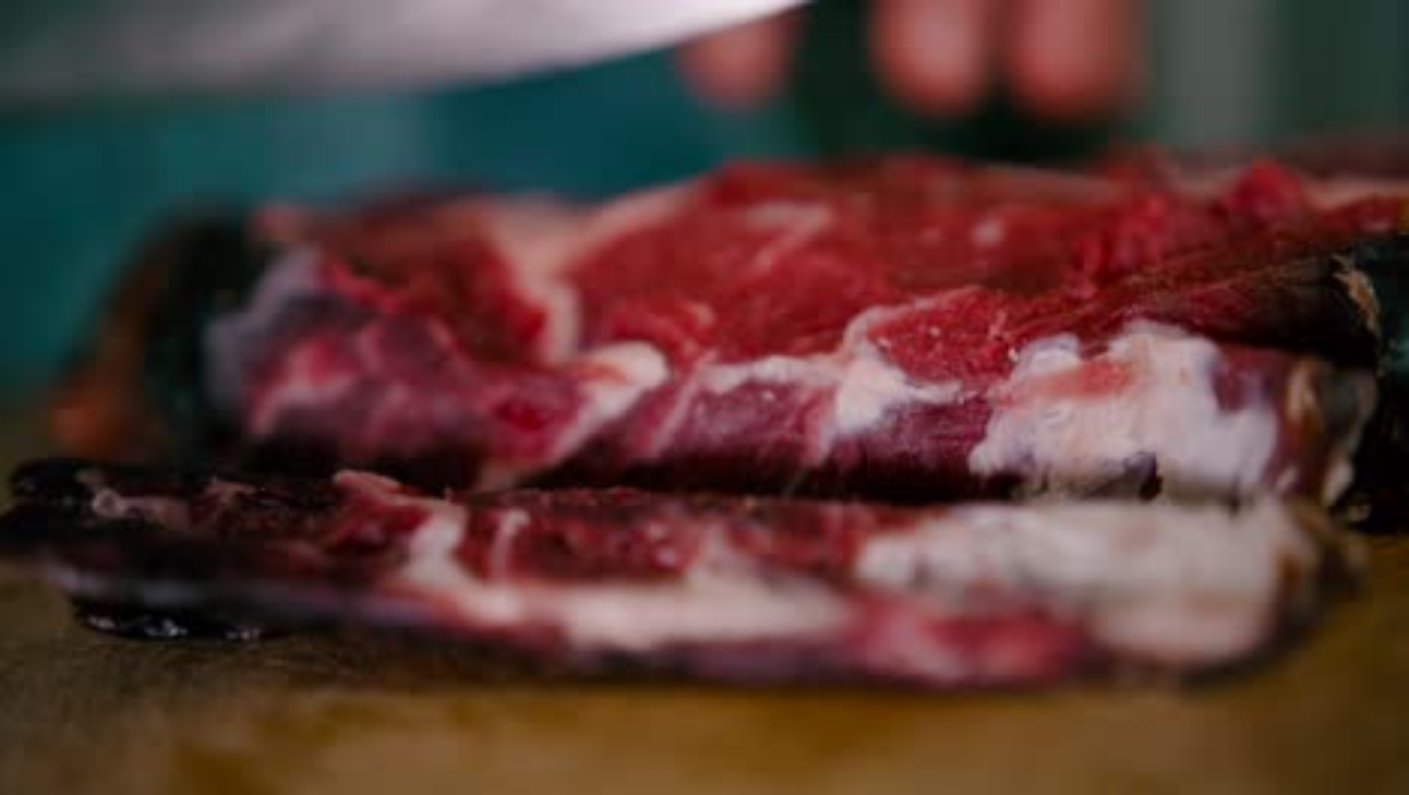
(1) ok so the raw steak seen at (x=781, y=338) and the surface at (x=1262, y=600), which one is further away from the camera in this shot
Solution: That would be the raw steak seen at (x=781, y=338).
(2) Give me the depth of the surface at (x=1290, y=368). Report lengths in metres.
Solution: Depth: 0.265 metres.
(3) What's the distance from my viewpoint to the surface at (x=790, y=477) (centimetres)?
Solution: I'd estimate 28.7 centimetres.
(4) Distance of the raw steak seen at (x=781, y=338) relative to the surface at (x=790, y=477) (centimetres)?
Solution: My estimate is 2.3 centimetres.
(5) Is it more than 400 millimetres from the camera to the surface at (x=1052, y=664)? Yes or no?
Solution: no
